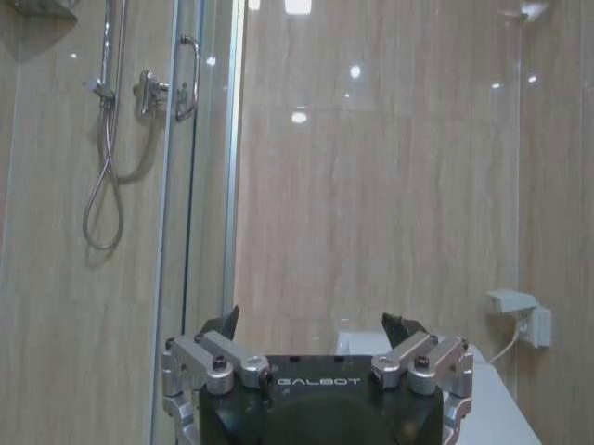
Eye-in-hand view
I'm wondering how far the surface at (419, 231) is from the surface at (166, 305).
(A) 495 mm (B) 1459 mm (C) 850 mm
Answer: (C) 850 mm
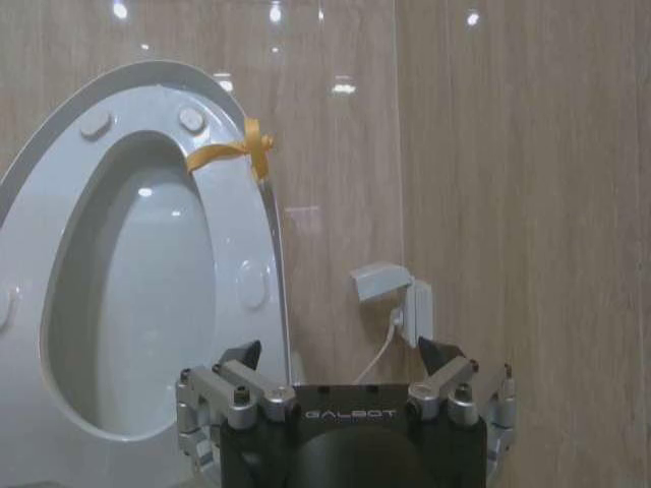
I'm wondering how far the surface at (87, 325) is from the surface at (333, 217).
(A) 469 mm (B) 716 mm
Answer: (A) 469 mm
